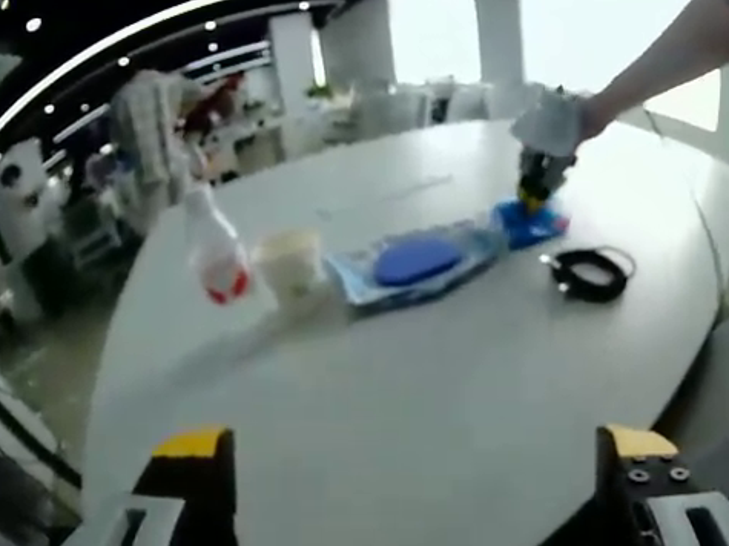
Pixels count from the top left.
The estimated depth of the point at (200, 121) from the camera is 216.0 cm.
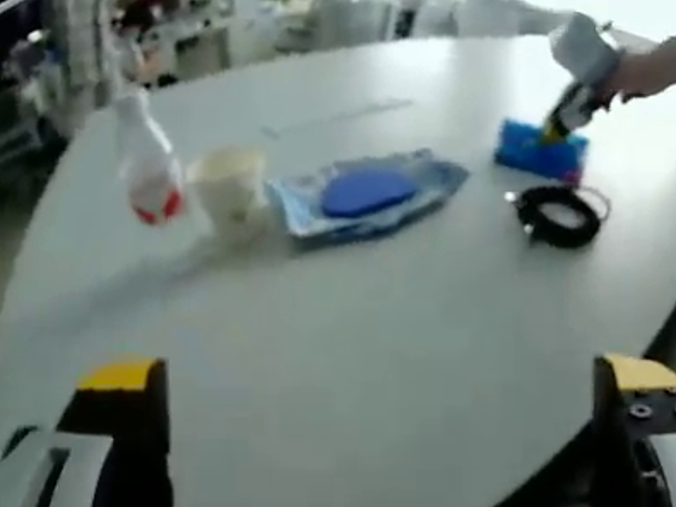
The estimated depth of the point at (113, 5) from the camera is 133.3 cm.
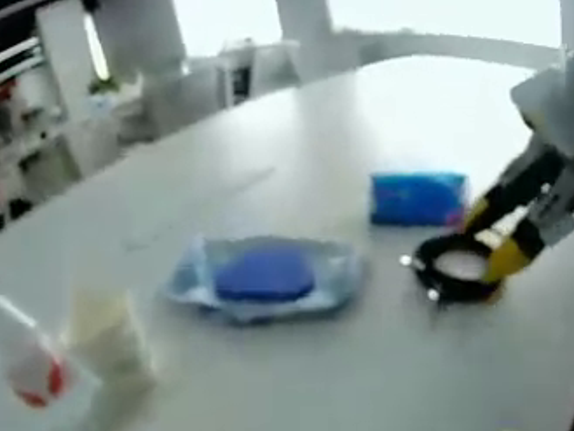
The estimated depth of the point at (84, 23) from the camera is 435.6 cm.
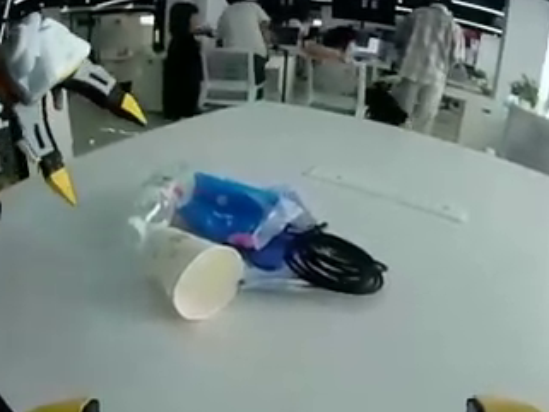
The estimated depth of the point at (390, 101) from the camera is 255.1 cm.
